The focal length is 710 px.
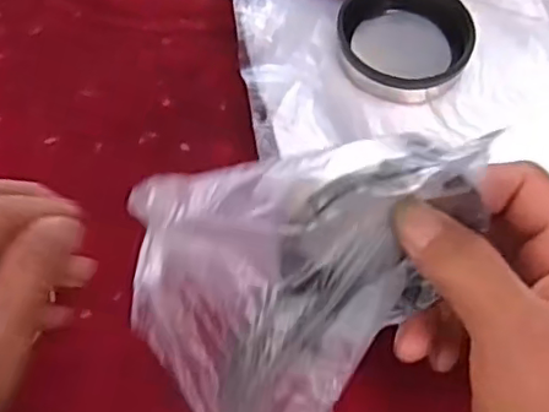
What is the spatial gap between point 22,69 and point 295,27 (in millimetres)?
151

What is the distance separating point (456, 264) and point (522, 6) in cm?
21.2

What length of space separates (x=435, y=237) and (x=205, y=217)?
0.259ft

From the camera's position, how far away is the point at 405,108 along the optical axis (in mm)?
360

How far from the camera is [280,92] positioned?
13.72 inches

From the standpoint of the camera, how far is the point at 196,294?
231mm

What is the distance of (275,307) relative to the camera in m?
0.24

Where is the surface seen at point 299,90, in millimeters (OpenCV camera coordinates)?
(13, -58, 350)

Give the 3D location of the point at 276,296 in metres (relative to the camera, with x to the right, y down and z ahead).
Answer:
(0.001, 0.029, 0.235)

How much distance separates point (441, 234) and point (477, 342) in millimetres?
37

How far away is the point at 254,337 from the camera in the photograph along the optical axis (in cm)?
23.5

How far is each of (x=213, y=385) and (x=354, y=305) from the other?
0.05 m

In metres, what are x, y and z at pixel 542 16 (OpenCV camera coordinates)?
(0.150, -0.106, 0.382)

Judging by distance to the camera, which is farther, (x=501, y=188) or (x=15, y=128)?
(x=15, y=128)

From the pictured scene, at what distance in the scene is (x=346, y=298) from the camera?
0.797ft

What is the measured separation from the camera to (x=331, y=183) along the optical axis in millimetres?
215

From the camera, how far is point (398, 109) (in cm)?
36.0

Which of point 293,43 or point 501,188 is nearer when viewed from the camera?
point 501,188

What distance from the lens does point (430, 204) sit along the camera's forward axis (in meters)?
0.24

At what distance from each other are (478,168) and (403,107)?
0.468ft
